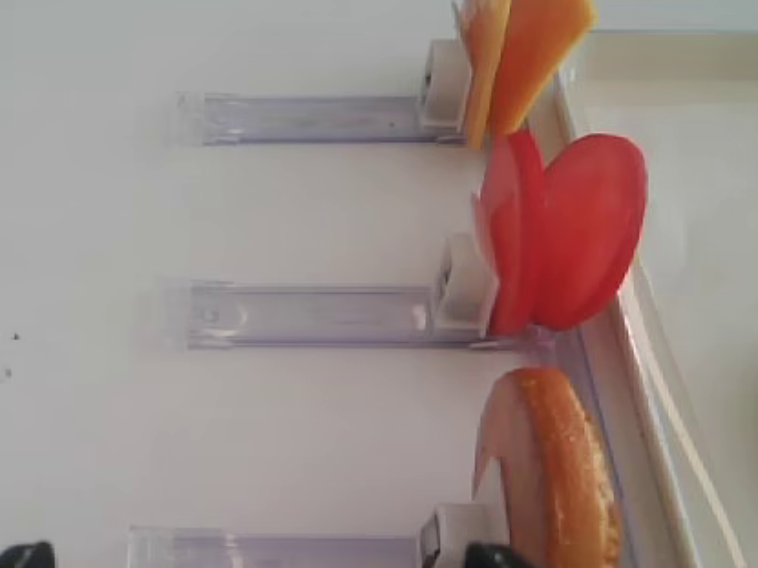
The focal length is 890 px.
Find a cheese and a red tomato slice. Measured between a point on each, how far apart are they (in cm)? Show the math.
Cheese: at (550, 15), depth ~ 40.6 cm
Red tomato slice: at (596, 183), depth ~ 34.7 cm
Offset in the image plane ~ 8.8 cm
Depth offset = 40.6 - 34.7 = 5.9 cm
Distance = sqrt(offset in the image plane**2 + depth offset**2) = sqrt(8.8**2 + 5.9**2) = 10.6 cm
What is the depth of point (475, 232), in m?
0.362
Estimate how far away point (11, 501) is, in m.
0.353
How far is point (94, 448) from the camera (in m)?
0.366
